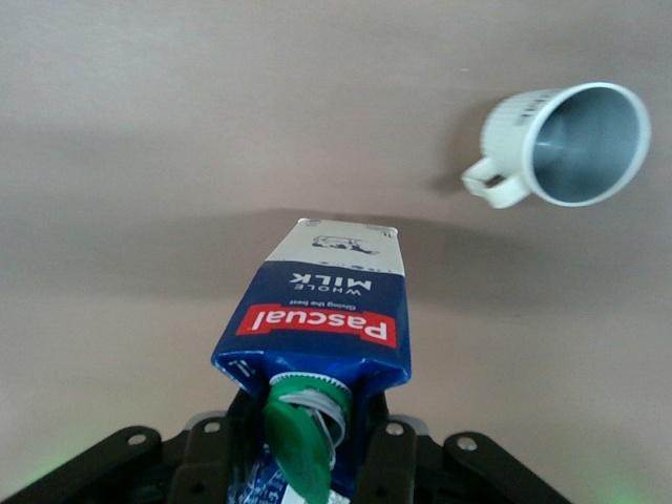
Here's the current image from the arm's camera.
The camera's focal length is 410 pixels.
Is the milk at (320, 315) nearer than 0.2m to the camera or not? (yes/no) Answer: Yes
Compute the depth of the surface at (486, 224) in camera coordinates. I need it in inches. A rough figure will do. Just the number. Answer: 15
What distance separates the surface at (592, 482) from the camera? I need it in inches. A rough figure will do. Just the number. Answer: 20
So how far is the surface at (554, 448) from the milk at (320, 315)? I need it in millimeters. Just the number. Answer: 471
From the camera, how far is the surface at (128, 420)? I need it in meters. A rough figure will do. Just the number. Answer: 0.46
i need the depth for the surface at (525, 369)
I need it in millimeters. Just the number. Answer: 442
